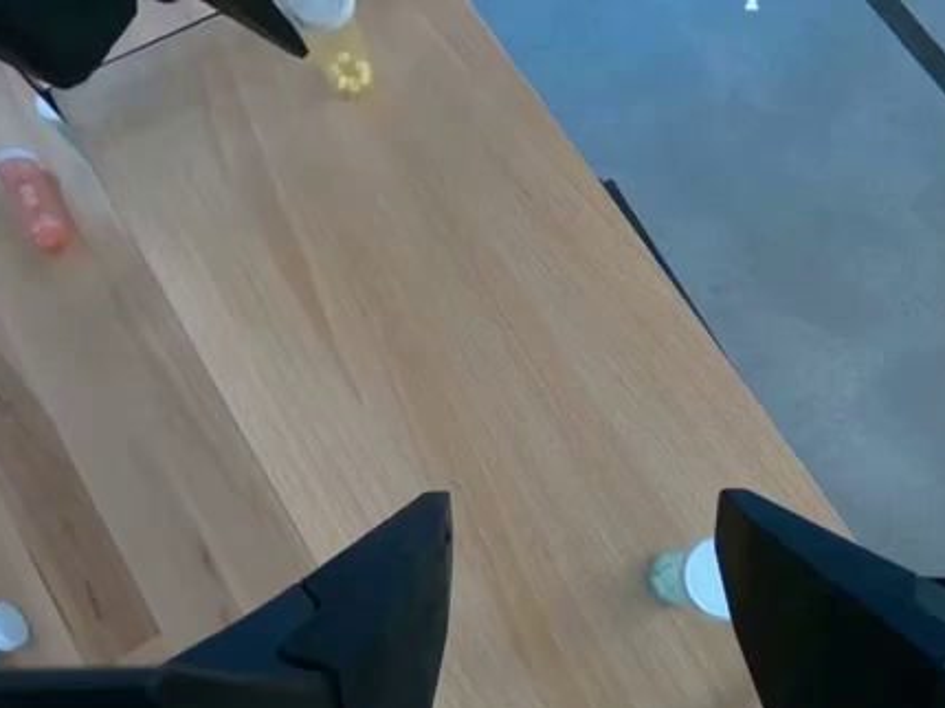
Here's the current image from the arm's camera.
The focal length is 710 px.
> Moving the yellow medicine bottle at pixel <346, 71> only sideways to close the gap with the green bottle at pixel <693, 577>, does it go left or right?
right
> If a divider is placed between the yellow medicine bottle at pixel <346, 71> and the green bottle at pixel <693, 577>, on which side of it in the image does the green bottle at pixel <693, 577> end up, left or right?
right
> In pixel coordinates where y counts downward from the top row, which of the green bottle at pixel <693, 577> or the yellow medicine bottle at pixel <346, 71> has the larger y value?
the green bottle
